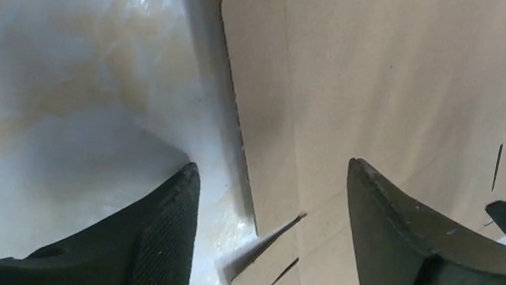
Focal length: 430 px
The approach depth from the fingertips to the paper box at (405, 23) is about 7.4 cm.
To center on the paper box at (405, 23), the arm must translate right.
